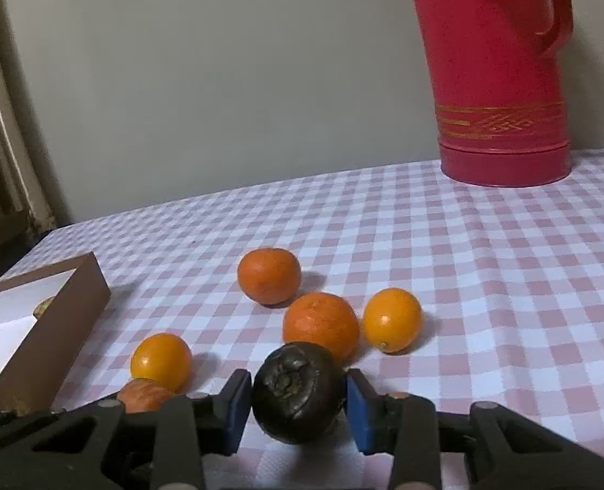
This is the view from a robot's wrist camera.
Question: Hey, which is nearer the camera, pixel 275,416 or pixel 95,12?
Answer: Pixel 275,416.

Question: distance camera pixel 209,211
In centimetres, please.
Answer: 48.7 cm.

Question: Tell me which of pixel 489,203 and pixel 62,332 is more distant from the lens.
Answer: Pixel 489,203.

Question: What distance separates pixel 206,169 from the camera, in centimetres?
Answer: 59.7 cm.

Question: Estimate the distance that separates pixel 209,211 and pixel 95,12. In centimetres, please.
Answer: 40.8 cm.

